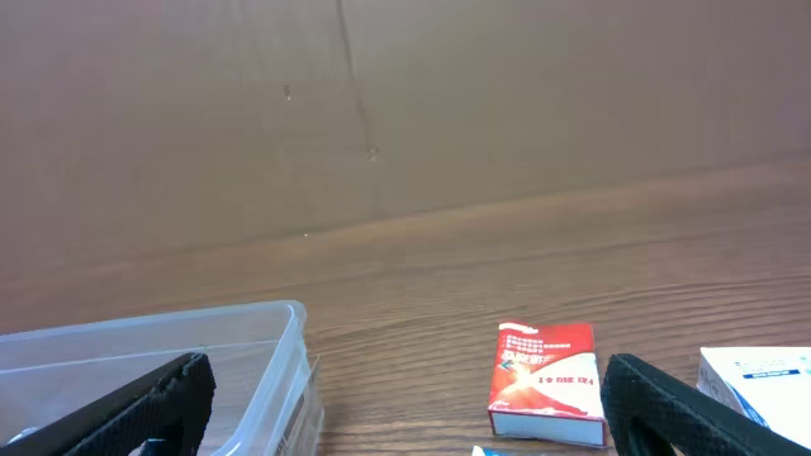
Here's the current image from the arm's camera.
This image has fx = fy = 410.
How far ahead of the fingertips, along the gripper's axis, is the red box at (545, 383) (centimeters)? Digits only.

13.8

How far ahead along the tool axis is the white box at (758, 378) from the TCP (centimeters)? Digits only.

10.3

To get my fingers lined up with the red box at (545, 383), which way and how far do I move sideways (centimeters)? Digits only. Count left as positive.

-9.7

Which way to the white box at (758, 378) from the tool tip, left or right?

right

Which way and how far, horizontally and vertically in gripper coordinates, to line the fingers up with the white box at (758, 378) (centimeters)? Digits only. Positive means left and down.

(-20.1, 10.2)

